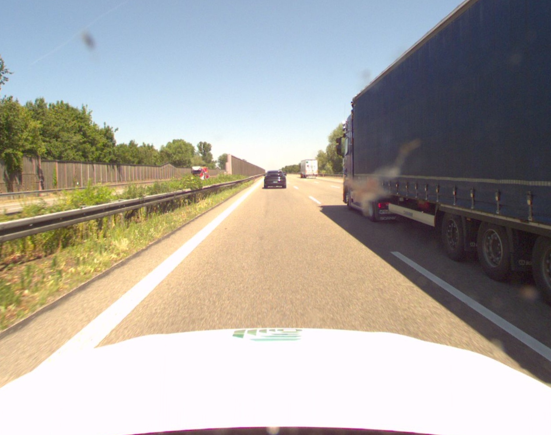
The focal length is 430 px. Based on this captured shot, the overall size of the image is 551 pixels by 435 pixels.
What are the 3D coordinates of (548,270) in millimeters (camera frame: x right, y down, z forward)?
(3070, 562, 5060)

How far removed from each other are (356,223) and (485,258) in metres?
6.02

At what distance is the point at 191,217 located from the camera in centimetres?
1432

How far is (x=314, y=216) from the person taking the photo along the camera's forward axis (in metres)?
14.4

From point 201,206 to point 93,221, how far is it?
27.4 feet

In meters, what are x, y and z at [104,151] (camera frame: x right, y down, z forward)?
(-24.64, -9.45, 60.17)

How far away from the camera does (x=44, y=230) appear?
7.45 meters

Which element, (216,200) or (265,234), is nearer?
(265,234)

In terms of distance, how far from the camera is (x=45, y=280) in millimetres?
5950

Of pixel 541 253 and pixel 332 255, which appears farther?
pixel 332 255

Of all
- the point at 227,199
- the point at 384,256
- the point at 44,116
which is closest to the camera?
the point at 384,256

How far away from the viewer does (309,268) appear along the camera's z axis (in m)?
6.83

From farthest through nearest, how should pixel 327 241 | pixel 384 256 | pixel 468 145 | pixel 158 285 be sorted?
pixel 327 241
pixel 384 256
pixel 468 145
pixel 158 285

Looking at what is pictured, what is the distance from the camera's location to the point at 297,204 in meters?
19.4

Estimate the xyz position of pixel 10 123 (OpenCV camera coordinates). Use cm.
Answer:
(-2367, -831, 3678)

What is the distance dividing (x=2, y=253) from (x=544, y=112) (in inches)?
294

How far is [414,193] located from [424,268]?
2.68 metres

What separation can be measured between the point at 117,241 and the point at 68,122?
50.5 m

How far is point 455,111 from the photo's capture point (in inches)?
266

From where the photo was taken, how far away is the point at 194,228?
37.9 feet

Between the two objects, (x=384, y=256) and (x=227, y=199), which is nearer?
(x=384, y=256)

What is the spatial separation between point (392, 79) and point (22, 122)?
3917 centimetres

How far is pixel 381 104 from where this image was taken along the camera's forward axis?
36.5ft
